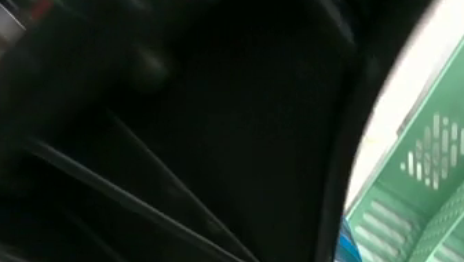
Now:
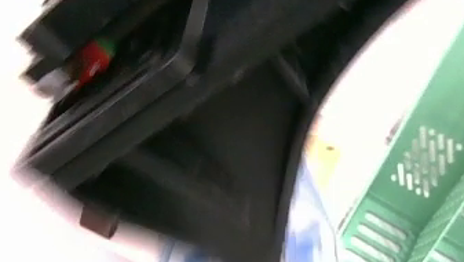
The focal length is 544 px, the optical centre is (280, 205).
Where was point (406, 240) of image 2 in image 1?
[412, 231]
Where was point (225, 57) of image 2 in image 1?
moved
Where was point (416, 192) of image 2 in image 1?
[425, 183]
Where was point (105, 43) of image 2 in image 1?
moved
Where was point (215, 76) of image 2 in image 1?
moved
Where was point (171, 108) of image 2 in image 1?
moved
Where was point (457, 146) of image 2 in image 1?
out of view
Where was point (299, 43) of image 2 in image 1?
moved
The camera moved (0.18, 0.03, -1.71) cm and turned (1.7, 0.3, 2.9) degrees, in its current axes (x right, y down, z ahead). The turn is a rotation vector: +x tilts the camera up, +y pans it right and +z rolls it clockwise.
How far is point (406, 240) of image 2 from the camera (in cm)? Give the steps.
In image 1: (412, 231)
Lens distortion: small
Without the rotation = (412, 231) rotated by (-1.7, -0.3, -2.9) degrees = (411, 241)
Shift in x = 411 - 406 = 5 px, too small to triangulate
Estimated depth ≈ 64.9 cm
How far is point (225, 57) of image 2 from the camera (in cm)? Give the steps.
In image 1: it moved, so can't triangulate
Estimated depth ≈ 10.4 cm
